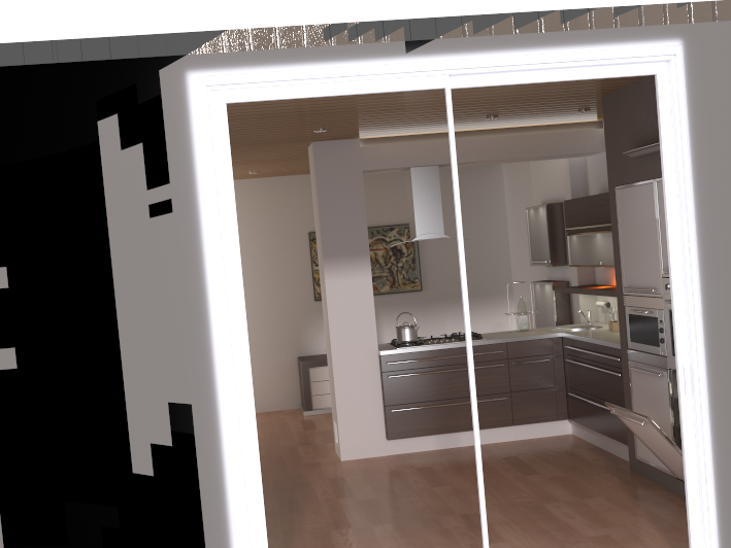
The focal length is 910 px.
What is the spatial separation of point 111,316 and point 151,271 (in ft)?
0.88

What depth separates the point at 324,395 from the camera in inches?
397

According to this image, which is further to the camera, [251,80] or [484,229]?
[484,229]

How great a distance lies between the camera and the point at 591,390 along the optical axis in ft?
24.2

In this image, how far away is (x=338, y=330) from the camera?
7.69m

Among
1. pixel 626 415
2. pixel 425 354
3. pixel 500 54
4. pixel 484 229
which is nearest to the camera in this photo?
pixel 500 54

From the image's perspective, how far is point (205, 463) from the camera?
13.5 ft

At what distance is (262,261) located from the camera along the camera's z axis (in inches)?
414

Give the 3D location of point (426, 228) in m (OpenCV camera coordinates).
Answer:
(0.52, -0.39, 7.88)

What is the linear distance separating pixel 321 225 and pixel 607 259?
2.35 meters

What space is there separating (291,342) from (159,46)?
6.74 metres

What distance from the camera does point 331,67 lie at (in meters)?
4.20

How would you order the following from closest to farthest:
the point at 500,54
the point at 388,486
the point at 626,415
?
the point at 500,54
the point at 626,415
the point at 388,486

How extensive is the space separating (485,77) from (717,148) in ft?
3.89

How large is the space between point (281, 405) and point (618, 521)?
18.5 ft

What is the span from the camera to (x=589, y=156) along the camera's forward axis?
837 cm

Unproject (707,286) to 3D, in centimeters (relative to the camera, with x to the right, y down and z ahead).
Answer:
(166, 6, 449)

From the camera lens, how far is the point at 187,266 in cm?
411

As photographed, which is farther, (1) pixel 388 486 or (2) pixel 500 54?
(1) pixel 388 486

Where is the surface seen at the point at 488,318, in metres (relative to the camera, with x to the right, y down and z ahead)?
(1.46, 0.54, 10.93)

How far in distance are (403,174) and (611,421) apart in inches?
182

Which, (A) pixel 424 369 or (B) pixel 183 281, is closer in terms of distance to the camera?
(B) pixel 183 281

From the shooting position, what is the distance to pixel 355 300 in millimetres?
7711
